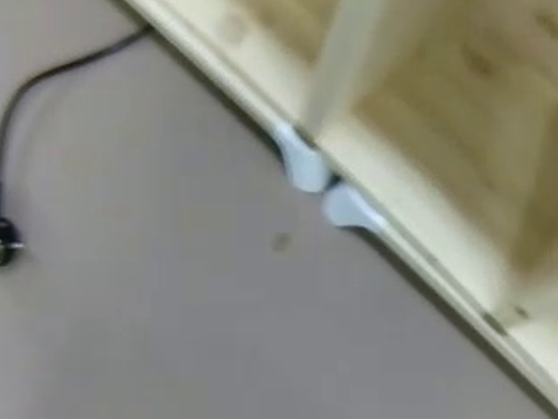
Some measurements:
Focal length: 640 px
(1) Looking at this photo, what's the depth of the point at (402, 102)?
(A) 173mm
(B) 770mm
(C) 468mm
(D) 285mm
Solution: C
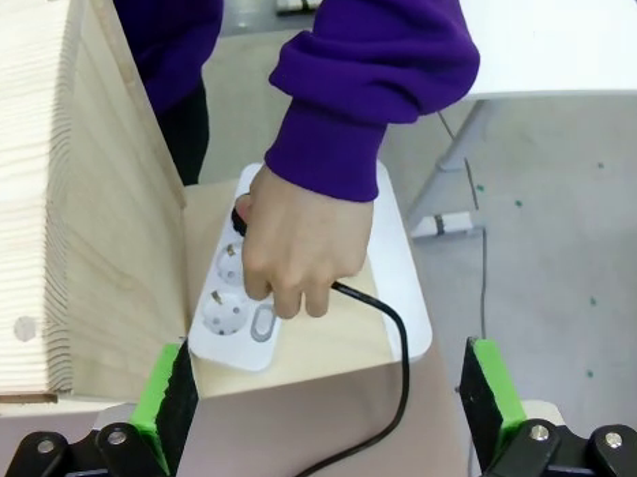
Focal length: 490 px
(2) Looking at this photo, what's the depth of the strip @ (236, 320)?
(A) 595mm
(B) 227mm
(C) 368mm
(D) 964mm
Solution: C
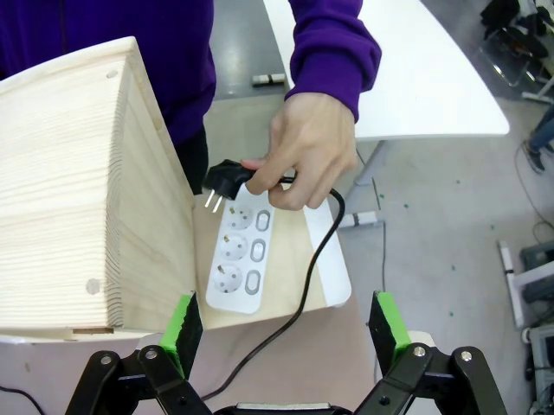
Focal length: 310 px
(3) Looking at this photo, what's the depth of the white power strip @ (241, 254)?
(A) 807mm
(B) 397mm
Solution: B
